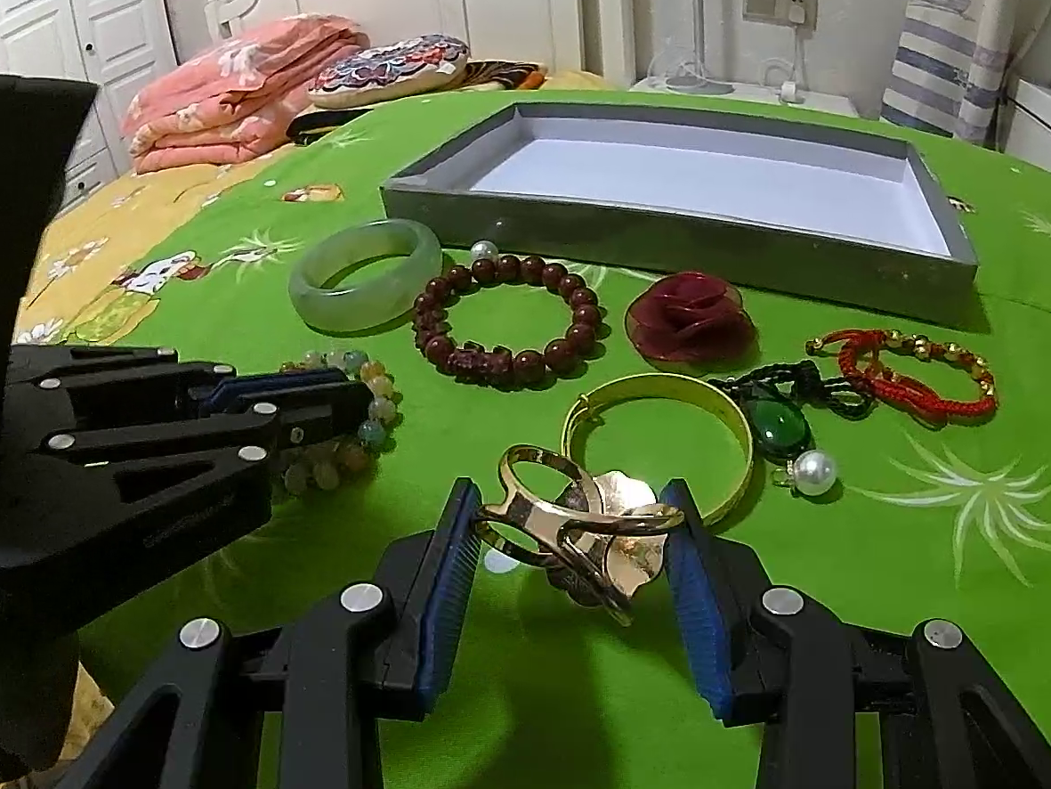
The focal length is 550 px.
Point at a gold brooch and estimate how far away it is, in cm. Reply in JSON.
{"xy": [587, 531], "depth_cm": 10.8}
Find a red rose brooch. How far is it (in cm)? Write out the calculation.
Pixel: (690, 317)
Edges: (625, 320), (751, 320)
Apparent size = 751 - 625 = 126 px
Physical size ≈ 4.8 cm
Distance = focal length * physical size / apparent size = 550 * 4.8 / 126 = 21.0 cm
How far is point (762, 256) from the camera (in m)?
0.218
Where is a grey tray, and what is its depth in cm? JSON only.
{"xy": [676, 241], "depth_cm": 22.9}
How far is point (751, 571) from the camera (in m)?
0.087
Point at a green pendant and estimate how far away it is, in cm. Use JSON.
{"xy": [779, 428], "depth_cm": 16.3}
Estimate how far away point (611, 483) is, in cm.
12.4
